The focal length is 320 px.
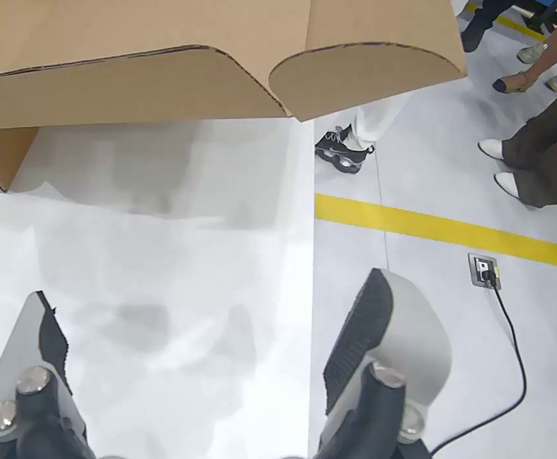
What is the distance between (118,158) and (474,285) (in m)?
1.328

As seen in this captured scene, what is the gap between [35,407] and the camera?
6.0 centimetres

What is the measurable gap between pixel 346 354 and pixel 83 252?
22.3 cm

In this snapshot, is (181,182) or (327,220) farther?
(327,220)

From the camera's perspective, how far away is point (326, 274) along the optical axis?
109.6 cm

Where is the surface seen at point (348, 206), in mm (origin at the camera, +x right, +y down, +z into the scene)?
(253, -76, 1238)

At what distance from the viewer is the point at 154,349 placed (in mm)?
213

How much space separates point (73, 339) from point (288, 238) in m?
0.189

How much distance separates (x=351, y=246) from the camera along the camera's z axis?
1170 mm

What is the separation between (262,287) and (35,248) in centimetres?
18.6

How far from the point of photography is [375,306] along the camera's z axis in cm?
9.7

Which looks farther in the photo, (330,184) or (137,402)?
(330,184)

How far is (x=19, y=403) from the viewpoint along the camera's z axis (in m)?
0.062

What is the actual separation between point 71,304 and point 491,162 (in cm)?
177.6

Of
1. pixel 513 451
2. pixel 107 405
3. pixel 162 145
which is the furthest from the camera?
pixel 513 451

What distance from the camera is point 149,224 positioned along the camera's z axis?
253 millimetres

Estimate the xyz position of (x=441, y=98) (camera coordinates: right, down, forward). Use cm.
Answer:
(76.7, -61.6, 165.8)

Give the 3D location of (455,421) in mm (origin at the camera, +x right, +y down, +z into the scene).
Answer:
(547, 596, 1007)

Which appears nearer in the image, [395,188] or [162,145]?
[162,145]

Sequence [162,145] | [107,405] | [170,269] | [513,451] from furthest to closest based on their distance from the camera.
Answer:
[513,451]
[162,145]
[170,269]
[107,405]

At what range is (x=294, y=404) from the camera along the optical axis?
0.737 feet

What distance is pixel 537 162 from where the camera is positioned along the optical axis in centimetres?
143.2

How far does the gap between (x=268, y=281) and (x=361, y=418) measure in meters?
0.190
